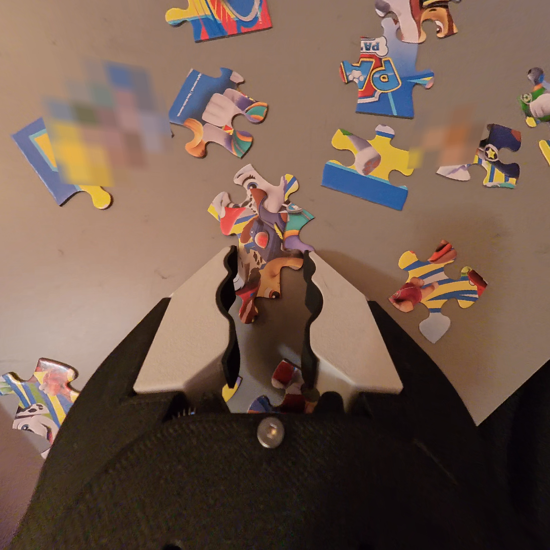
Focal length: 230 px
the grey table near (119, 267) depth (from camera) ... 6.0 inches
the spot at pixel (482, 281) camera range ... 6.4 inches
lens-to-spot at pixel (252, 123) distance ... 6.4 inches
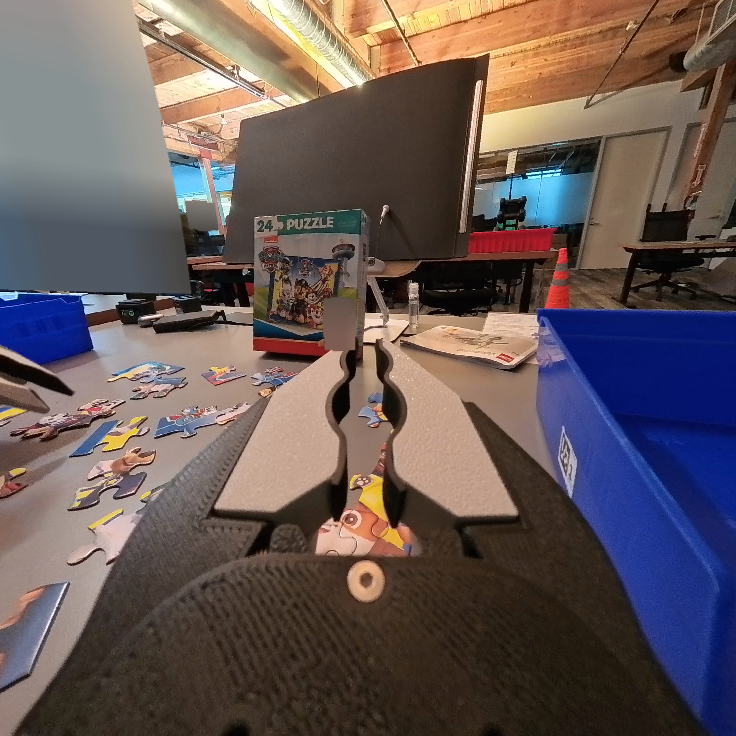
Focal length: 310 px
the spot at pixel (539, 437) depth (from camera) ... 11.1 inches
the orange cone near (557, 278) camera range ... 93.9 inches
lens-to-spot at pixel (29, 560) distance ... 7.6 inches
